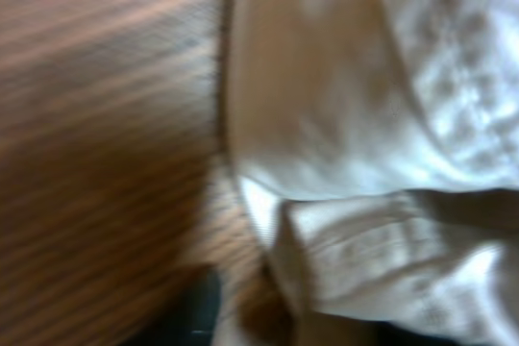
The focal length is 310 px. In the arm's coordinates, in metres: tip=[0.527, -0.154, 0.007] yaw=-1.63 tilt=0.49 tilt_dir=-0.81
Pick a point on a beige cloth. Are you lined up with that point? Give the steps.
Beige cloth: at (496, 95)
Where the gripper would land: (290, 275)
Gap right in the image ≈ 0.036 m
Gap up in the image ≈ 0.054 m
Image right, in the arm's axes = (cos(yaw), sin(yaw)) = (cos(-1.63), sin(-1.63)) = (-0.059, -0.998)
Image up, in the arm's axes = (-sin(yaw), cos(yaw)) = (0.998, -0.059)
Move = gap right · image right + gap up · image up = 0.036 · (-0.059, -0.998) + 0.054 · (0.998, -0.059) = (0.052, -0.039) m
Goal = tip + move = (0.527, -0.154) + (0.052, -0.039) = (0.579, -0.193) m
Distance to move = √(0.052² + (-0.039)²) = 0.065 m
Lined up (within 0.02 m)? 0.065 ≥ 0.02, so no
